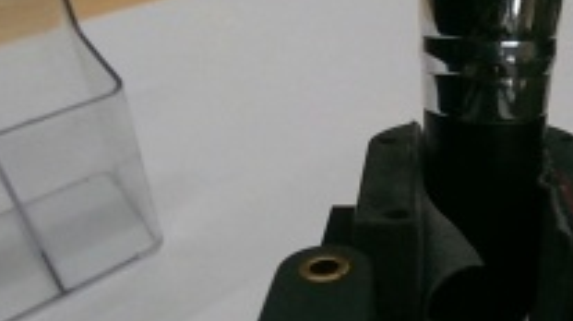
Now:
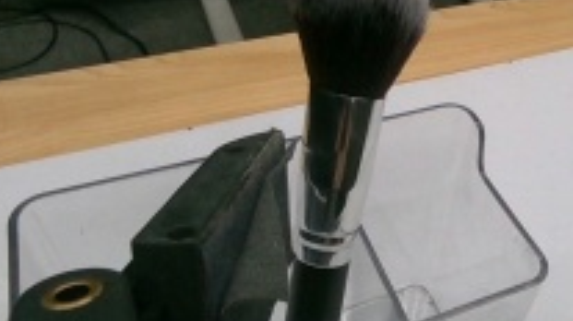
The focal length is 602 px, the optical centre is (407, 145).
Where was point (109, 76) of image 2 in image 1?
out of view
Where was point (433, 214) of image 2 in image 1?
[71, 83]
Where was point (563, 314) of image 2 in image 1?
[245, 167]
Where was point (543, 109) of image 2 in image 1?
[245, 15]
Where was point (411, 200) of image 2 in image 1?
[40, 71]
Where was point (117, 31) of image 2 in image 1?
out of view
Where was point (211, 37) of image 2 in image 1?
out of view
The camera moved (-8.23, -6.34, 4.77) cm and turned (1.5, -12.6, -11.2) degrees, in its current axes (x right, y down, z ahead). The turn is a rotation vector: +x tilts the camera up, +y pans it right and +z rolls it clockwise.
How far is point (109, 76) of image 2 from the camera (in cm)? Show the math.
In image 1: out of view, so can't triangulate
Depth by eye ≈ 36.9 cm
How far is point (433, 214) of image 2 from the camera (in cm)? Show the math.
In image 1: (71, 83)
Lens distortion: small
With the camera's turn undone = (71, 83) rotated by (-1.5, 12.6, 11.2) degrees = (243, 57)
Disparity in x = 243 - 433 = -190 px
Pixels from centre = 243 - 407 = -164 px
Depth = (focal length · move right - pixels from centre · move ahead) / disparity = (602 · (-8.23) - (-164) · 4.77) / (-190) = (-4954.46 - (-782.28)) / (-190) = -4172.18 / (-190) = 22.0 cm
